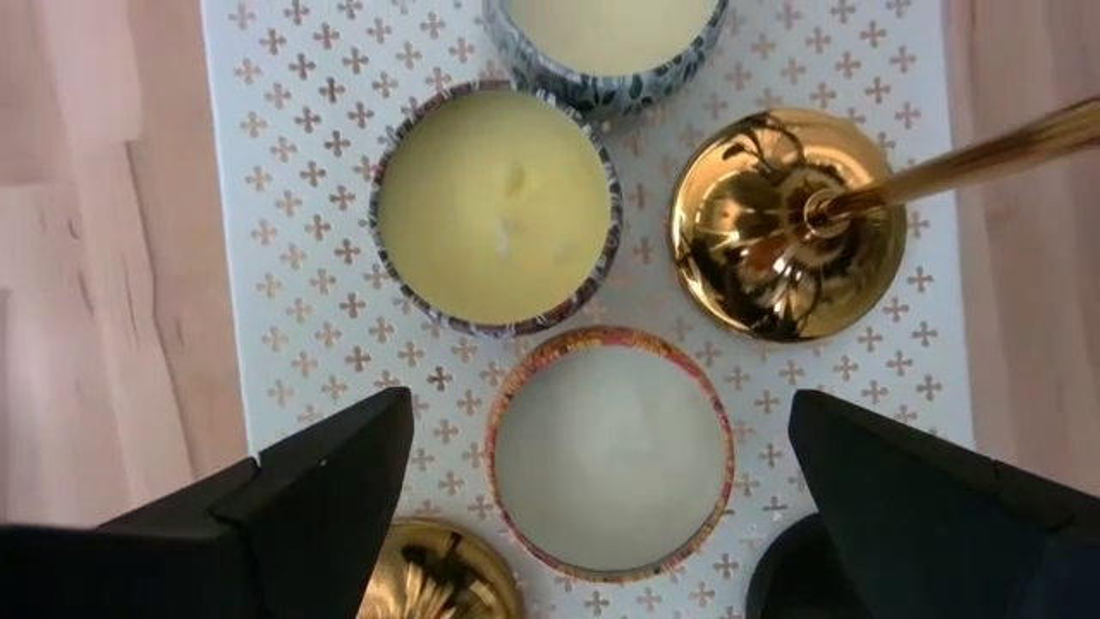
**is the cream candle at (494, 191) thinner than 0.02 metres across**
no

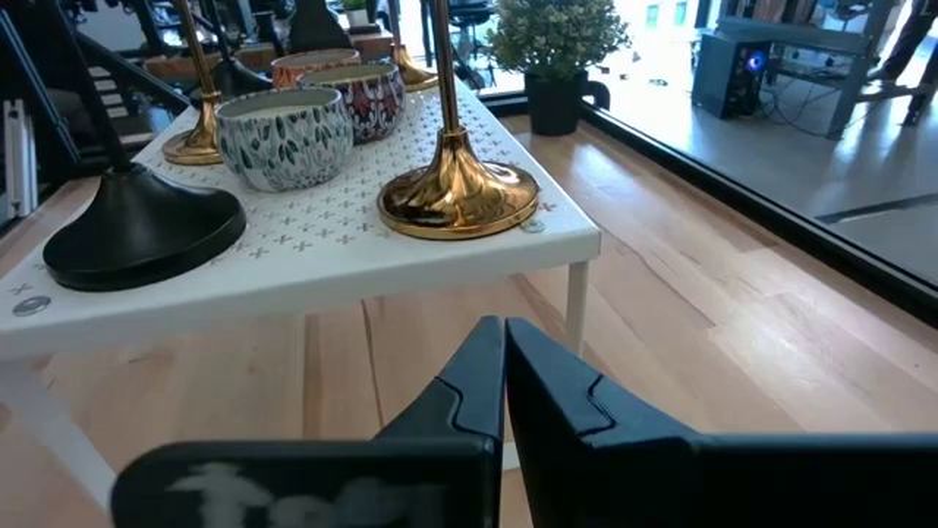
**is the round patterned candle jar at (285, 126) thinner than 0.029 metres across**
no

